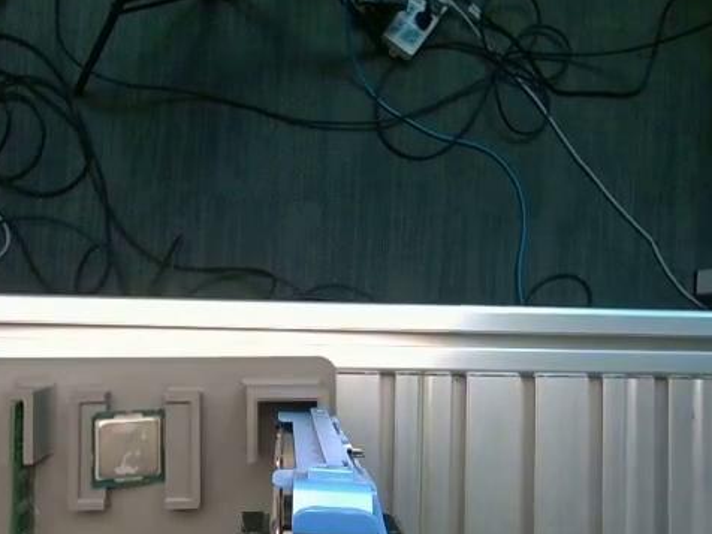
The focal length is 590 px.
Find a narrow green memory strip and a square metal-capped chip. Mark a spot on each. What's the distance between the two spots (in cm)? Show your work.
Narrow green memory strip: pixel (21, 495), depth ≈ 28.5 cm
Square metal-capped chip: pixel (130, 450), depth ≈ 29.9 cm
Gap across the image ≈ 5.3 cm
Depth gap = 29.9 - 28.5 = 1.4 cm
Total distance = √(gap across the image² + depth gap²) = √(5.3² + 1.4²) = 5.5 cm
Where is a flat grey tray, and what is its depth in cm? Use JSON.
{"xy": [136, 391], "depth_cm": 30.7}
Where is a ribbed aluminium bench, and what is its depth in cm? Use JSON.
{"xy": [563, 509], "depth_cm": 32.9}
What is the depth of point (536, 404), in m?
0.330
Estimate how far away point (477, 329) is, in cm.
33.0
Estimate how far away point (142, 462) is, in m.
0.301
